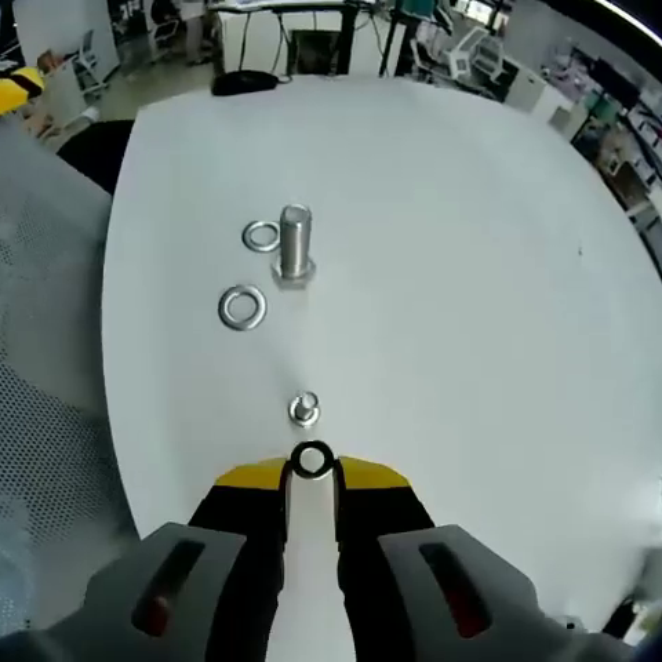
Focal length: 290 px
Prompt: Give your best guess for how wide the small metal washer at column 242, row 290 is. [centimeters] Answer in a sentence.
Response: Side to side, the width of the small metal washer at column 242, row 290 is about 3.6 centimeters.

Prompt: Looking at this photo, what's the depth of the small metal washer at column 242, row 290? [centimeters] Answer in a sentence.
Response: Relative to the camera, the small metal washer at column 242, row 290 sits at a depth of 21.9 centimeters.

